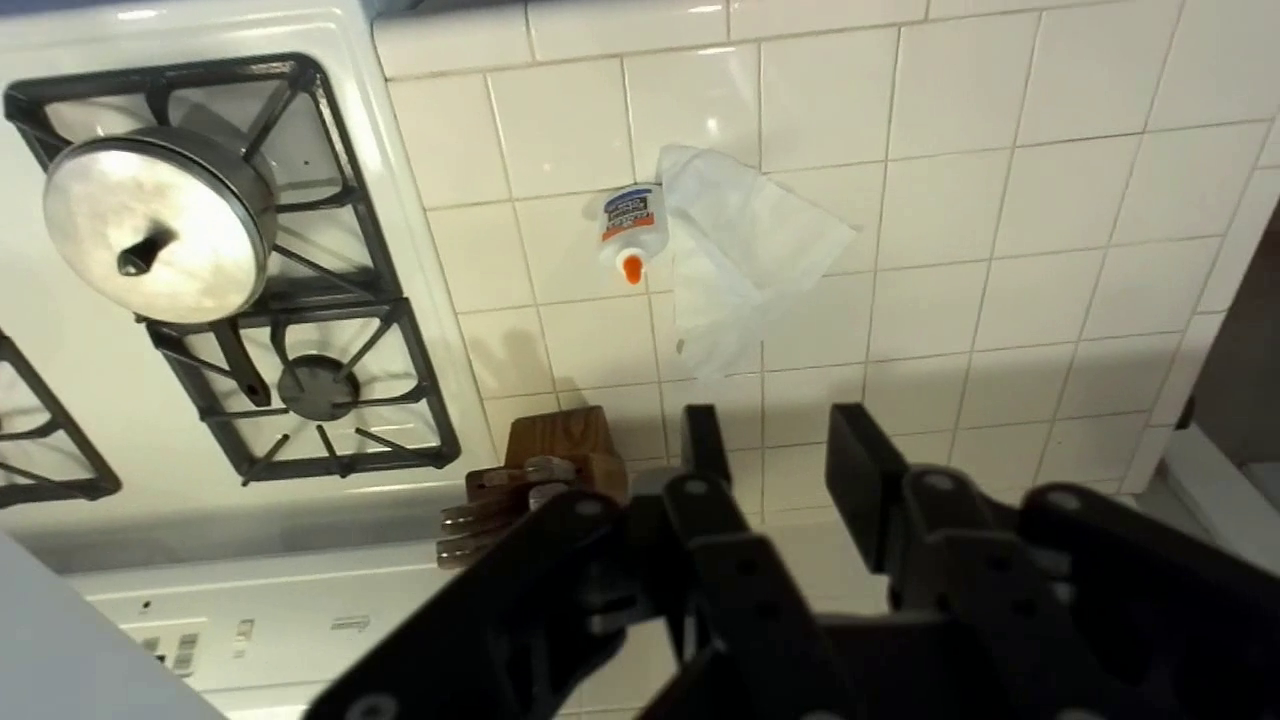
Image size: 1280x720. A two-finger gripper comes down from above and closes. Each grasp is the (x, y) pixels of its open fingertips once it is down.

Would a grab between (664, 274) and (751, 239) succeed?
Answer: Yes

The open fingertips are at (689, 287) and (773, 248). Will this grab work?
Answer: No

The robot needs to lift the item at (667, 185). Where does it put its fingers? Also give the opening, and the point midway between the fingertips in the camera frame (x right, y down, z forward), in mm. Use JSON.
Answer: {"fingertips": [[667, 259], [743, 225]], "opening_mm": 78, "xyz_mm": [56, -116, 692]}

